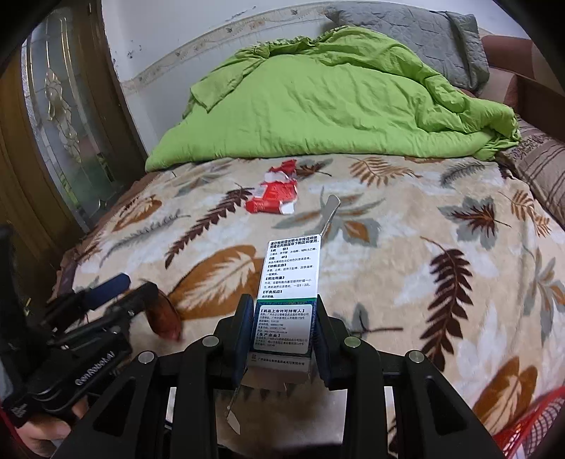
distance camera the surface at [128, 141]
~90.3 centimeters
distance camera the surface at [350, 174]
~40.3 centimeters
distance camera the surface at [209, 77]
~61.8 centimeters
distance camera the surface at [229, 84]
~55.2 centimeters
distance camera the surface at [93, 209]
~75.9 centimeters
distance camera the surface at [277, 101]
~53.4 centimeters
